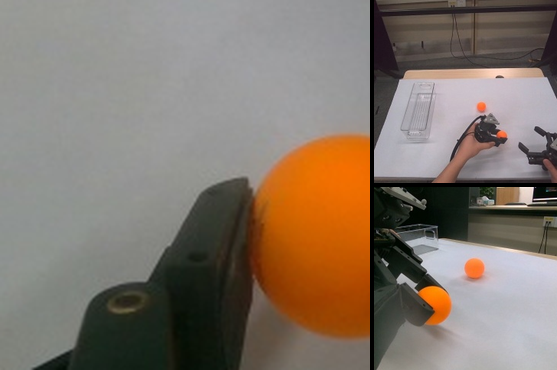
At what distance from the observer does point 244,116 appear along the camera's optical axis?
0.539ft

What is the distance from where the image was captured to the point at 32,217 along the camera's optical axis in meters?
0.143

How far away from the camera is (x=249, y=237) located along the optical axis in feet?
0.273

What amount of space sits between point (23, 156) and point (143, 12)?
7.1 centimetres

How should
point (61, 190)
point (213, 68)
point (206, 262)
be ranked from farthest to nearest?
point (213, 68), point (61, 190), point (206, 262)

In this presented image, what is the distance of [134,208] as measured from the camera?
0.145 metres

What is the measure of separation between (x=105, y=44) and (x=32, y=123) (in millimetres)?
39

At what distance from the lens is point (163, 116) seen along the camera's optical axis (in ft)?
0.533

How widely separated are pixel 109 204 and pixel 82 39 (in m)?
0.065

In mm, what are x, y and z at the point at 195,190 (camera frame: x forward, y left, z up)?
(149, -4, -2)

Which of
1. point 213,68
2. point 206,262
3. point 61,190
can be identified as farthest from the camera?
point 213,68

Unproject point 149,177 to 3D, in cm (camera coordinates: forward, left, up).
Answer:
(15.1, 0.9, 0.2)

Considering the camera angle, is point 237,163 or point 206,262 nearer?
point 206,262

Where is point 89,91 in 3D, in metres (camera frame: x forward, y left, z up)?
(0.166, 0.029, 0.030)

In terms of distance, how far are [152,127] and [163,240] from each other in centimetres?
3.9

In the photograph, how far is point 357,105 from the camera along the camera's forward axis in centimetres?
17.1

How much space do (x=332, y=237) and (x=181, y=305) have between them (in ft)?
0.078

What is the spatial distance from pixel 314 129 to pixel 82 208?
7.8 centimetres

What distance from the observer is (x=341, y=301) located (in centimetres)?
7.1

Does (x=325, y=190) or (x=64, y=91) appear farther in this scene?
(x=64, y=91)

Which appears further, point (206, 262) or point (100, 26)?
point (100, 26)

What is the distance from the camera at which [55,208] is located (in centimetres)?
14.4

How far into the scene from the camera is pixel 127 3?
18.8 centimetres
